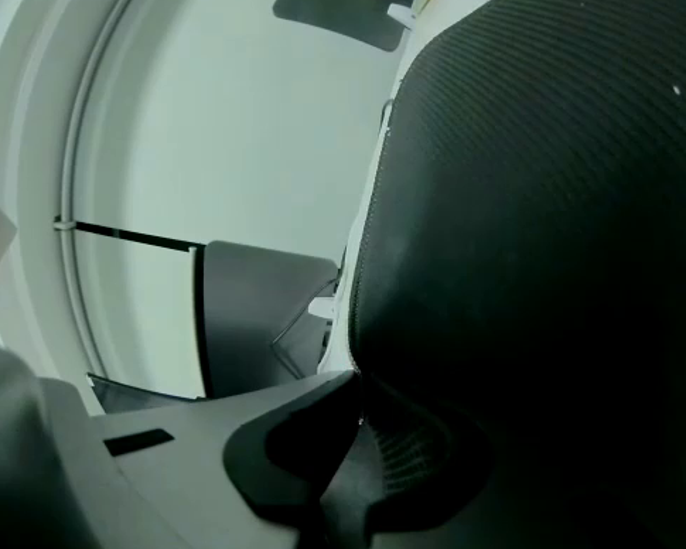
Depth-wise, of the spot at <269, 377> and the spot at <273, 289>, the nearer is the spot at <273, 289>.
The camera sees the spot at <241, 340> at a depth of 16.1 inches.
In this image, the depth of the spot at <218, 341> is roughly 15.8 inches.
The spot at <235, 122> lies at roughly 19.8 inches from the camera.
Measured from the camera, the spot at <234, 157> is 21.2 inches away.
